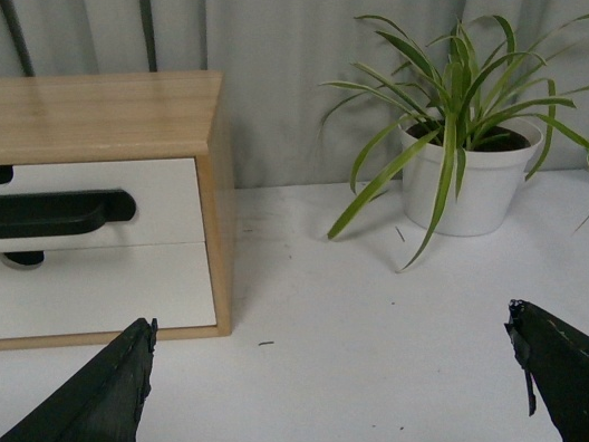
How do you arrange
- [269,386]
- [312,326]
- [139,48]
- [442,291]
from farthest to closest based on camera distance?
[139,48]
[442,291]
[312,326]
[269,386]

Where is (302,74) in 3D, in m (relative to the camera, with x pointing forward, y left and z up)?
(0.610, -0.011, 0.202)

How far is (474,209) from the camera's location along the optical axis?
0.559m

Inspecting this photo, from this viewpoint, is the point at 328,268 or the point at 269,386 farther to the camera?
the point at 328,268

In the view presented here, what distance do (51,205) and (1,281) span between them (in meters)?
0.108

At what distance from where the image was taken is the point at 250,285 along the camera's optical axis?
516 millimetres

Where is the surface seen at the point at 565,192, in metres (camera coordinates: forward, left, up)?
(0.684, -0.411, 0.043)

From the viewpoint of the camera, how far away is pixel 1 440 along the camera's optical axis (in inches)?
2.54

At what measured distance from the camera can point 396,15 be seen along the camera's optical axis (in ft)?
1.914

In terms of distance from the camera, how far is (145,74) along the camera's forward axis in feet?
1.766

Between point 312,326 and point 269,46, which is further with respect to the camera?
point 269,46

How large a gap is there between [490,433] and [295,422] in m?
0.155

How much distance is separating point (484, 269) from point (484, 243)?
5.6 centimetres

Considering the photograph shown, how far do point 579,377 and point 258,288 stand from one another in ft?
1.444

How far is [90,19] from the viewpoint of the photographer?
53.0 cm

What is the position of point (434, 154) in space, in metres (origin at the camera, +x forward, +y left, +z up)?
(0.531, -0.165, 0.079)

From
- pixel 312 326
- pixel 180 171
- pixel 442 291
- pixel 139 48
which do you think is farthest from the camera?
pixel 139 48

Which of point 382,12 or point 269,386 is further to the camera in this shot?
point 382,12

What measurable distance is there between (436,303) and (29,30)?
58.1cm

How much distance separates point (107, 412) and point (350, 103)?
1.996 ft

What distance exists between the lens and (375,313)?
0.475 metres

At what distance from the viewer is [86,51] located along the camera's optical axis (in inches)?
22.25

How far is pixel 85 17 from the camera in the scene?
0.544m
